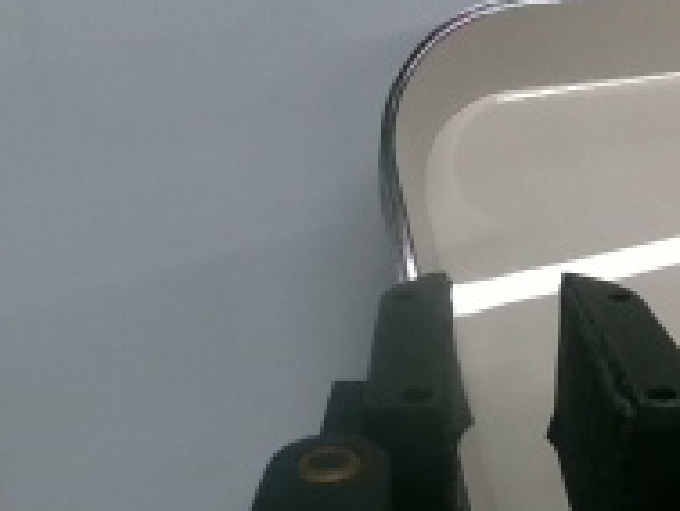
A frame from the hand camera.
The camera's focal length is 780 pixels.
Query: Quick one: how much further out is the surface at (109, 37) than the surface at (1, 368)?
Result: approximately 26 mm
Query: Quick one: how much further out is the surface at (239, 134) than the surface at (80, 473)?
Result: approximately 24 mm
Query: Estimate depth: the surface at (278, 412).
Result: approximately 146 mm
Query: What's the distance to the surface at (469, 102) from the camera position?
Result: approximately 157 mm
Query: How far does the camera sit from the surface at (149, 203)?
Result: approximately 162 mm
